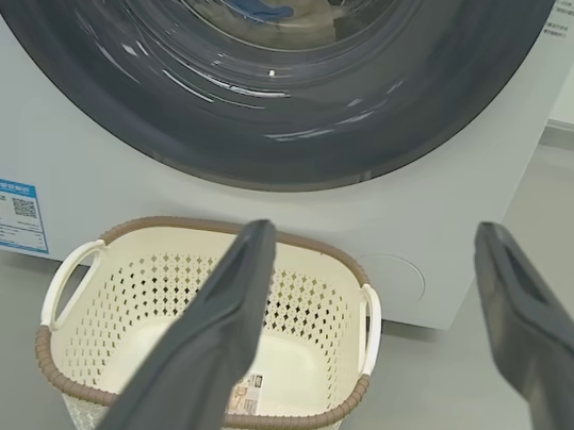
Q: Determine whether the point at column 323, row 320 or the point at column 229, row 12 is closer to the camera. Tell me briefly.
A: Should be the point at column 229, row 12.
Q: What's the distance from my viewpoint to the point at column 419, row 303 (mm)? Tell me briefly.
A: Estimated at 627 mm.
Q: I need to know which is nearer the camera, the point at column 102, row 92 or the point at column 391, row 261. Tell me briefly.
A: the point at column 102, row 92
Q: Find the distance between the point at column 85, row 391 and the camera. In mm, please. Answer in a sentence.
A: Its depth is about 422 mm.
Q: What's the camera depth reading for the point at column 137, row 332 (mm)? Tell me briefly.
A: Close to 625 mm.
Q: Could you tell me how far apart the point at column 102, row 92 and the point at column 229, row 12 really are (mm)? Tell me briefly.
A: 136 mm or so.
Q: Between the point at column 137, row 332 and the point at column 323, row 320, what's the distance (mm)? Tell me briefly.
A: Roughly 206 mm.
